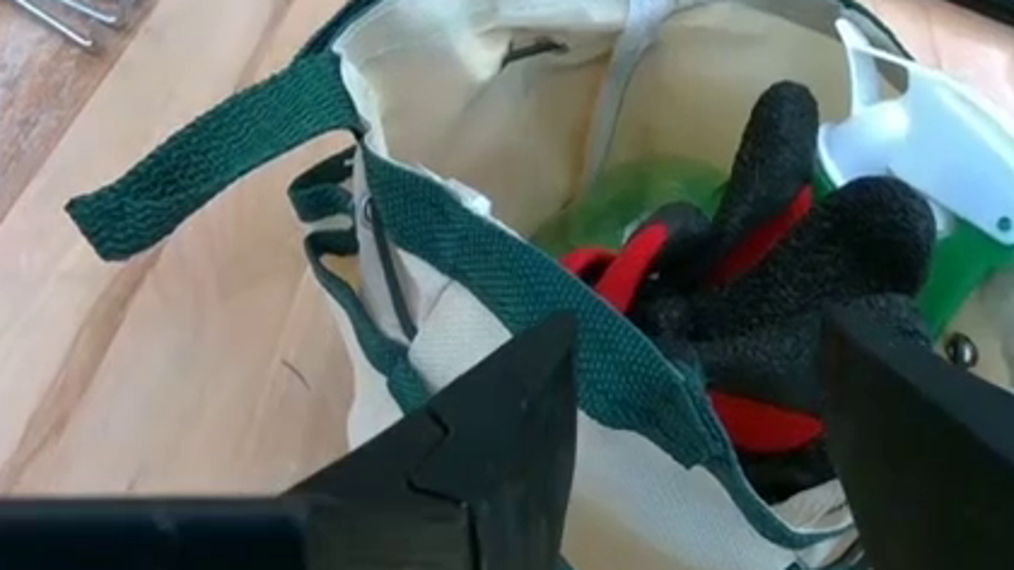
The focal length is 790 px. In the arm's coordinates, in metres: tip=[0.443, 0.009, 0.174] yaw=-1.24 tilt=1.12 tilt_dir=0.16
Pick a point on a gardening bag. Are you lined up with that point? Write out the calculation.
Gardening bag: pixel (544, 201)
Where the gripper would land, going straight down: (596, 470)
Gap right in the image ≈ -0.005 m
Gap up in the image ≈ 0.100 m
Image right, in the arm's axes = (cos(yaw), sin(yaw)) = (cos(-1.24), sin(-1.24)) = (0.325, -0.946)
Image up, in the arm's axes = (-sin(yaw), cos(yaw)) = (0.946, 0.325)
Move = gap right × image right + gap up × image up = -0.005 × (0.325, -0.946) + 0.100 × (0.946, 0.325) = (0.093, 0.037) m
New position = tip + move = (0.443, 0.009) + (0.093, 0.037) = (0.536, 0.046) m
Length of the move = √(0.093² + 0.037²) = 0.100 m
Lined up (within 0.02 m)? 0.100 ≥ 0.02, so no
